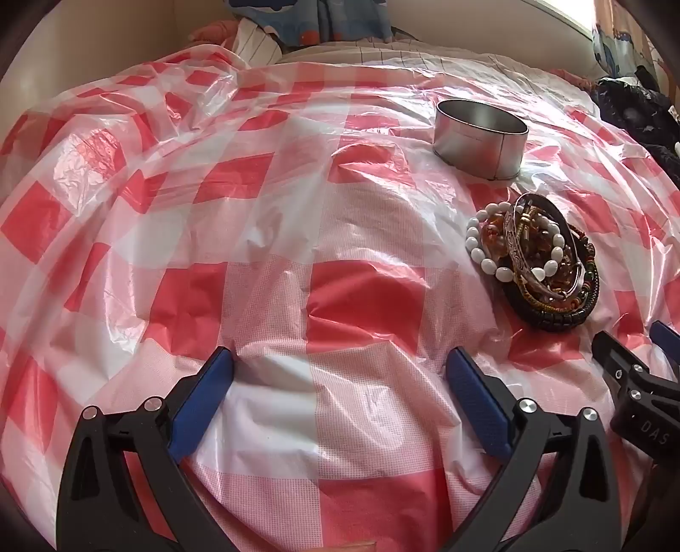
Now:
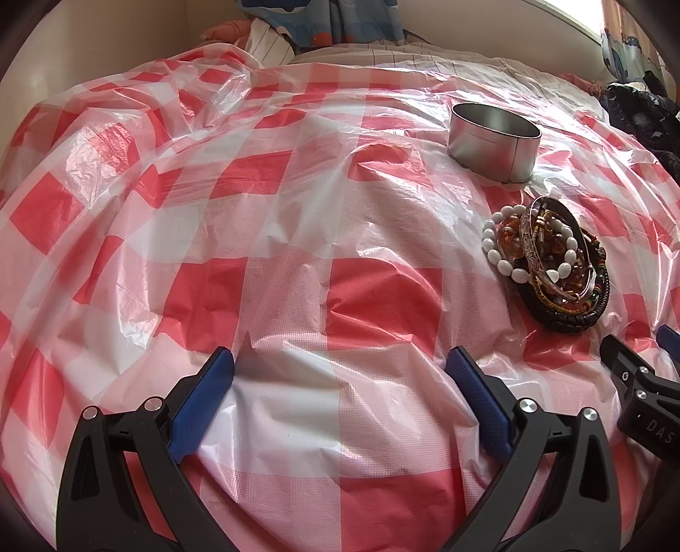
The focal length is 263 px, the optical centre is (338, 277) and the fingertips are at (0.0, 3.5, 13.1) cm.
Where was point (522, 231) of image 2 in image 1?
[506, 229]
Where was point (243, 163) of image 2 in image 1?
[226, 166]
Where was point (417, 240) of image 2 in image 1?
[398, 240]
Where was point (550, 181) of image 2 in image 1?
[538, 177]
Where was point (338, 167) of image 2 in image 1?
[319, 170]
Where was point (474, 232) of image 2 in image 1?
[457, 231]
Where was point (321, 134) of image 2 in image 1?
[302, 136]
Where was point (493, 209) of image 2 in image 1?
[477, 207]
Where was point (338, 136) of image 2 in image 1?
[319, 138]
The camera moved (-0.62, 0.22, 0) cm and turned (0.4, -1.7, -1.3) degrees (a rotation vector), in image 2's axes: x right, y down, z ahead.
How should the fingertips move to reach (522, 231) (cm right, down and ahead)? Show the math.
In image 1: (506, 229)
Lens distortion: too large to triangulate
Depth ≈ 12.0 cm
Right of the camera ≈ 10.4 cm
Down from the camera ≈ -2.6 cm
Offset = (right, down, depth) − fingertips = (10.4, -2.6, 12.0) − (0.0, 3.5, 13.1) = (10.4, -6.1, -1.1) cm
Between the fingers? no
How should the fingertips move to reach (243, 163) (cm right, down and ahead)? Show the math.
In image 1: (226, 166)
Lens distortion: too large to triangulate
Depth ≈ 19.6 cm
Right of the camera ≈ -8.0 cm
Down from the camera ≈ -9.6 cm
Offset = (right, down, depth) − fingertips = (-8.0, -9.6, 19.6) − (0.0, 3.5, 13.1) = (-8.0, -13.1, 6.5) cm
Between the fingers? no
